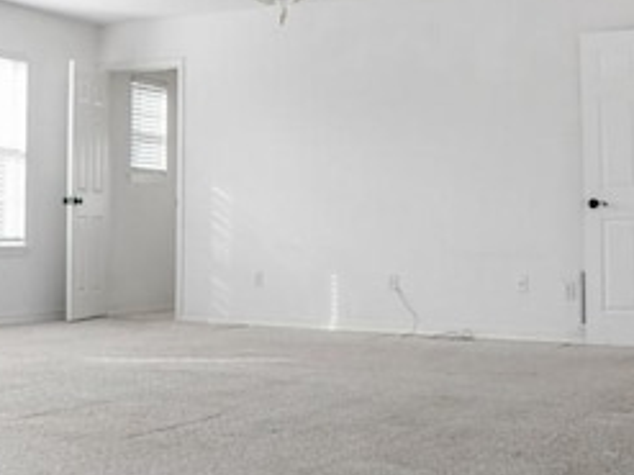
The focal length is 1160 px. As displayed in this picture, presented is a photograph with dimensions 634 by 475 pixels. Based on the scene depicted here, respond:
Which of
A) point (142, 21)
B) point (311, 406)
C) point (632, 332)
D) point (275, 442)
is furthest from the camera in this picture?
point (142, 21)

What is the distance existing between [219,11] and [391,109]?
5.50 feet

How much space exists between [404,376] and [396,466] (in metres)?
2.35

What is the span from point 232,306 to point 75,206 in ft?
4.92

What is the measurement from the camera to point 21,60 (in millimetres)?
9115

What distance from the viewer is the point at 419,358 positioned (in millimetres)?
7055

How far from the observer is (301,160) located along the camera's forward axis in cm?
922

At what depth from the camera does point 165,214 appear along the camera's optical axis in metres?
10.8

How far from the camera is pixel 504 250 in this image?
28.2 feet

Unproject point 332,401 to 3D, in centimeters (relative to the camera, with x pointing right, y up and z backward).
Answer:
(6, -70, -515)

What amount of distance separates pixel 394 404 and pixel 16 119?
510cm

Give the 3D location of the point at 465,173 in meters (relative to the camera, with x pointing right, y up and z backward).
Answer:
(1.05, 0.47, -8.67)

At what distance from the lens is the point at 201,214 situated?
9583 mm

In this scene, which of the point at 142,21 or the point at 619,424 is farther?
the point at 142,21

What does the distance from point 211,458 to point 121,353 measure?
3233 mm

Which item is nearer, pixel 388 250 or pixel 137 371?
pixel 137 371

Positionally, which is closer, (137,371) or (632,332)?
(137,371)

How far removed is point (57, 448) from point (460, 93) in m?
5.44

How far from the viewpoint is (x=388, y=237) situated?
8.93m

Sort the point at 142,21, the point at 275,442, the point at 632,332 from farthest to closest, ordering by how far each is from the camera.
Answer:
1. the point at 142,21
2. the point at 632,332
3. the point at 275,442

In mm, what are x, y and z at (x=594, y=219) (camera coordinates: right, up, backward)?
(1836, 134, -8271)

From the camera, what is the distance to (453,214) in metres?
8.72

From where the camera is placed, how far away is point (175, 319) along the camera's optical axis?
9449mm
